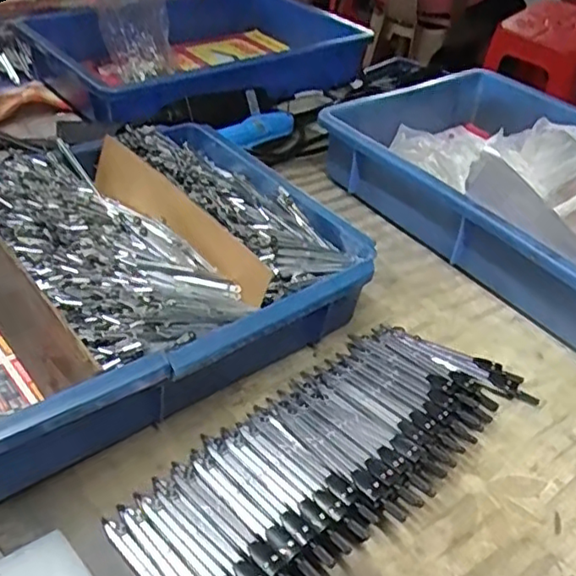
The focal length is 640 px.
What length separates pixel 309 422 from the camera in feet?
1.448

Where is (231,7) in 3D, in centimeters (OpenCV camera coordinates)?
(-8.0, -39.7, 90.6)

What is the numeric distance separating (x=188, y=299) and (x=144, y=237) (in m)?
0.064

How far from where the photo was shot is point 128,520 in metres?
0.382

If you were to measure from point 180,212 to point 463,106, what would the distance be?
1.428 ft

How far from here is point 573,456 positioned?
46.7 cm

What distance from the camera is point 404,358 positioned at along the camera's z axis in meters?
0.501

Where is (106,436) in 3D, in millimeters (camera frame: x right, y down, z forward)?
(-114, 94, 404)

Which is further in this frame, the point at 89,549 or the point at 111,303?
the point at 111,303

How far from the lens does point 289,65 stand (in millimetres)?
804

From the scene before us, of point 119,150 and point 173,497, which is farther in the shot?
point 119,150

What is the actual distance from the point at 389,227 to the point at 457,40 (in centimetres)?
136.8

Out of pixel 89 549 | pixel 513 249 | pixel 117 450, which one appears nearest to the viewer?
pixel 89 549

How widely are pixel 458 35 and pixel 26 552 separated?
1.800m

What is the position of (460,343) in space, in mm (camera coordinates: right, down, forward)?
(146, 47, 547)

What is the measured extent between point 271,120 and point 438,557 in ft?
1.702

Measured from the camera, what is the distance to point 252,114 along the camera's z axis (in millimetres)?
737

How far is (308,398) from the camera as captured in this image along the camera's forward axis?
18.28 inches

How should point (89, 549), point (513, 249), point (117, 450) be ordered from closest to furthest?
point (89, 549) < point (117, 450) < point (513, 249)

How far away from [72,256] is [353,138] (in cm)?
31.1

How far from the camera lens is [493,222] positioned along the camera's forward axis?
55.3 centimetres

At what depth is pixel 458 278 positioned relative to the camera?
0.612 meters

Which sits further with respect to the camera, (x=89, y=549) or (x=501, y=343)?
(x=501, y=343)
